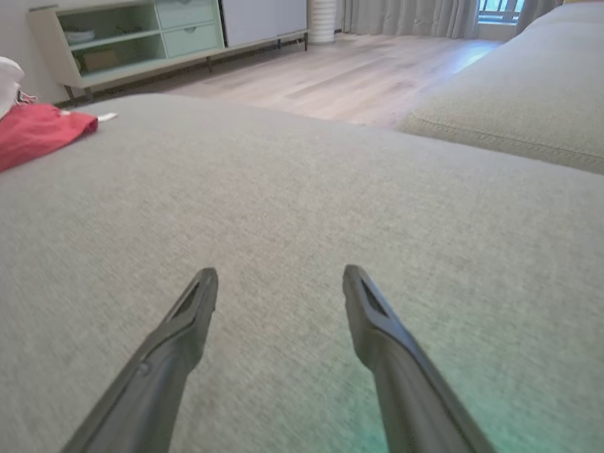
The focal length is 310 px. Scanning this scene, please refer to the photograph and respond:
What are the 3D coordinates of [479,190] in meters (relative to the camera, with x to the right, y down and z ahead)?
(0.106, -0.021, 0.197)

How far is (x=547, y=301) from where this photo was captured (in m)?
0.126

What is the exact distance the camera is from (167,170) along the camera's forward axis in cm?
23.2

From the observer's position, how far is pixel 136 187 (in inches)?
8.39

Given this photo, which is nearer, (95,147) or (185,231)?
(185,231)

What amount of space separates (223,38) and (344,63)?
87.0 cm

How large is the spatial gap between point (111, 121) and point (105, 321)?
0.312 metres

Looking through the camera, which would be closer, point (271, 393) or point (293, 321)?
point (271, 393)

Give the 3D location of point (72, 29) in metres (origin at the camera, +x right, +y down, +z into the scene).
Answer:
(-1.264, -1.093, 1.641)

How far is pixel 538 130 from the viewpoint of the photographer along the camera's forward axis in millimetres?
390

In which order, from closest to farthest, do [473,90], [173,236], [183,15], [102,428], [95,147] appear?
1. [102,428]
2. [173,236]
3. [95,147]
4. [473,90]
5. [183,15]

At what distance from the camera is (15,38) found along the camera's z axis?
1567mm

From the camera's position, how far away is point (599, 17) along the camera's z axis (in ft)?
3.980

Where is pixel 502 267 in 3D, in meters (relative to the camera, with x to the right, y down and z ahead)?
(0.088, 0.018, 0.141)

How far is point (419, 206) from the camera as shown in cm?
18.2

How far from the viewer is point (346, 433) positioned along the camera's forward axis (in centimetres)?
8.9

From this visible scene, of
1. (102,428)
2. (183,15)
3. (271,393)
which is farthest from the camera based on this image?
(183,15)

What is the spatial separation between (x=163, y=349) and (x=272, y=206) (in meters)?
0.124

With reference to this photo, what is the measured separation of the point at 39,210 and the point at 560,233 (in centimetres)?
31.4

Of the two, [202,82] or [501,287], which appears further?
[202,82]

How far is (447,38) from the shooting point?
3128 millimetres

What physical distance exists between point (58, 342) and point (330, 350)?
0.372ft
